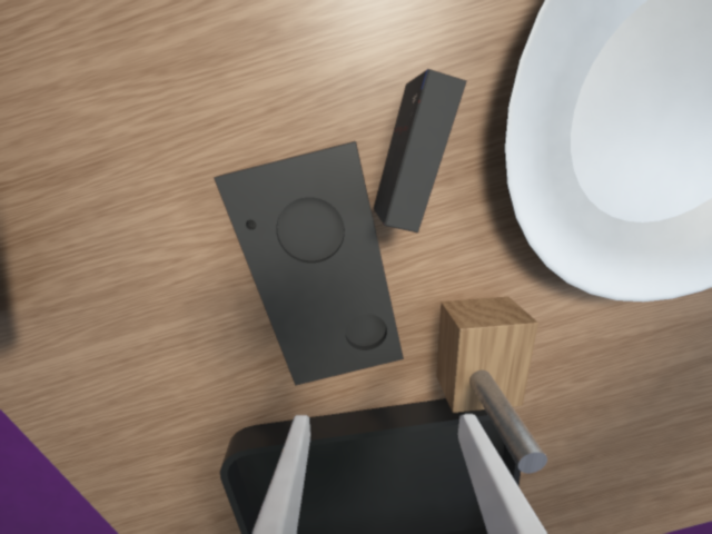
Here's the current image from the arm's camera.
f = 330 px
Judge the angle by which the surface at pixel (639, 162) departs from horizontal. 0°
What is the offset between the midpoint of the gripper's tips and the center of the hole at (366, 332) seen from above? 0.7 cm
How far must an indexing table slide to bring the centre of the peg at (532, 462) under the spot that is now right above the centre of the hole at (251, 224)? 16.4 cm
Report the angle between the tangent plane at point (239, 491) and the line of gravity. 2°
